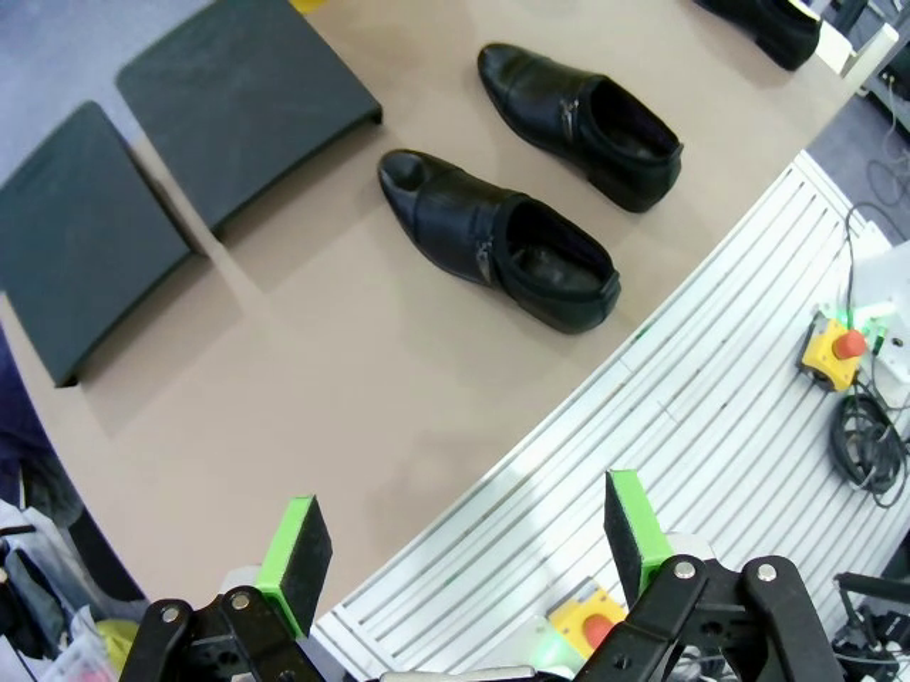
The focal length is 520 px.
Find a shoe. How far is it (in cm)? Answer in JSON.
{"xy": [494, 237], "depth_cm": 43.0}
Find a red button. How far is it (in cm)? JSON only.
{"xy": [850, 344], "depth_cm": 54.4}
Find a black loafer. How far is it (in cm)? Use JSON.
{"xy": [785, 31], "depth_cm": 52.1}
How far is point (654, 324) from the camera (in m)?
0.646
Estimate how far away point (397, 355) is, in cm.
49.7
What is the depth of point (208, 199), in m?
0.455
